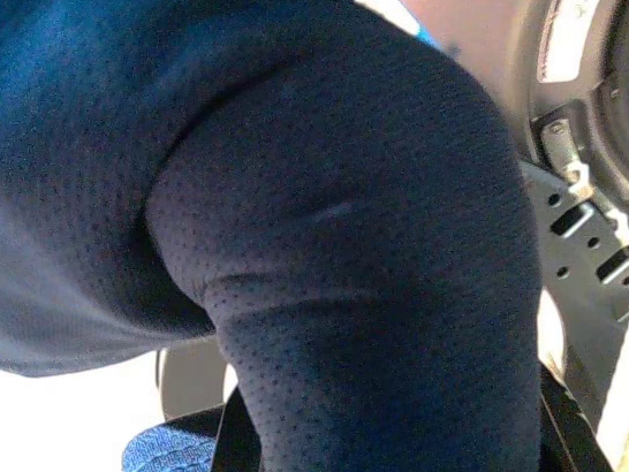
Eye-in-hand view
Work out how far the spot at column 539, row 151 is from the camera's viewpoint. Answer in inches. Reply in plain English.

The spot at column 539, row 151 lies at roughly 13.8 in from the camera.

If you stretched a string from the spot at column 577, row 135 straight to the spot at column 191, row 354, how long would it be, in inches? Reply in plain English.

The 3D distance between the spot at column 577, row 135 and the spot at column 191, row 354 comes to 13.4 in.

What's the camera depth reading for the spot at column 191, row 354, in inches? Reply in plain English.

Seen from the camera, the spot at column 191, row 354 lies at a depth of 13.7 in.

